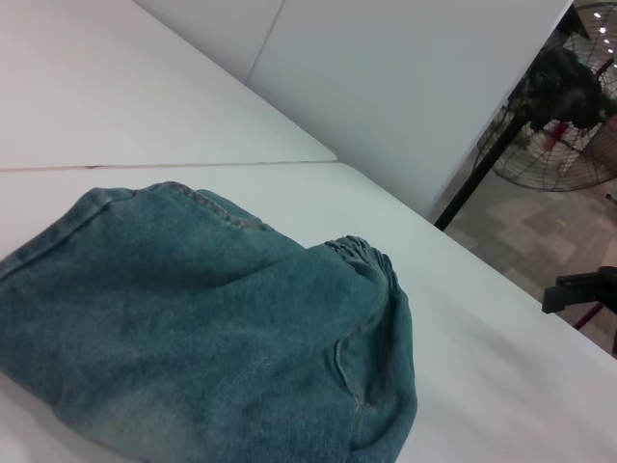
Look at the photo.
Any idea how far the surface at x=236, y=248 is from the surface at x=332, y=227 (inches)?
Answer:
roughly 12.9 inches
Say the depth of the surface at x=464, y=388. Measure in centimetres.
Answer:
About 48.6 centimetres.
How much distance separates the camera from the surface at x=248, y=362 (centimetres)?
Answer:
It's roughly 29.5 centimetres from the lens.
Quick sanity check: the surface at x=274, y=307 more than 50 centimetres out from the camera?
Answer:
No
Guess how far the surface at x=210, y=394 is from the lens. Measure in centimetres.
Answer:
That's 28.1 centimetres.
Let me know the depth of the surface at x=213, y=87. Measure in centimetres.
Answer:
The surface at x=213, y=87 sits about 87.2 centimetres away.
